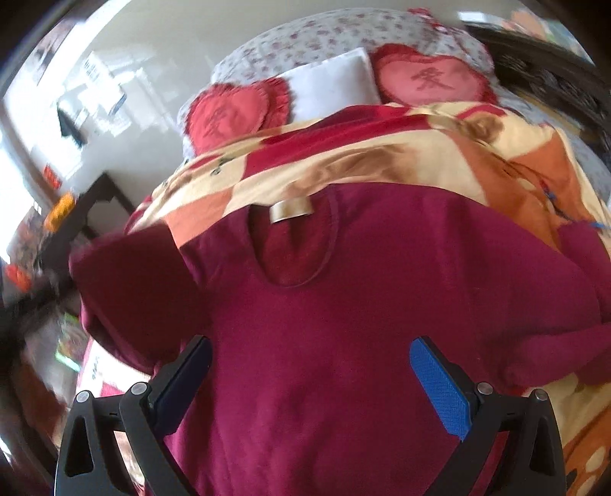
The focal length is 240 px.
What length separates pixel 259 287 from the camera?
0.239m

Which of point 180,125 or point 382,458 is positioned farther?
point 180,125

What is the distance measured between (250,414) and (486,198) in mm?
314

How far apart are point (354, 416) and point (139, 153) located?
172.8cm

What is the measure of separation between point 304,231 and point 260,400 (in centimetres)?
16.4

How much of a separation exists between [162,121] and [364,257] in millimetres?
1466

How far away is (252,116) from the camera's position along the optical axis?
0.590m

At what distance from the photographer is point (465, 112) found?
32.3 cm

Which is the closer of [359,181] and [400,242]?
[400,242]

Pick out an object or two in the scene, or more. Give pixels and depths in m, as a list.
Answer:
- tan label (291,211): 0.234 m
- blanket (438,152): 0.228 m

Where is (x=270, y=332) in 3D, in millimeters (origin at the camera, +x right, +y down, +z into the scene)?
(-33, 57, 211)

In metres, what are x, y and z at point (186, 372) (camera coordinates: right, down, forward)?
(-0.050, 0.042, 0.083)

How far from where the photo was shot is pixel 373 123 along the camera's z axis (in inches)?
11.81

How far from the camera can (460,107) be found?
1.094 ft

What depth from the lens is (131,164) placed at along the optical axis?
3.818 feet

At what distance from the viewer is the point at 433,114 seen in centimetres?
30.5

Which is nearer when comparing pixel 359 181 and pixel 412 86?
pixel 359 181

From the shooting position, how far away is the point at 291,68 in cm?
59.4
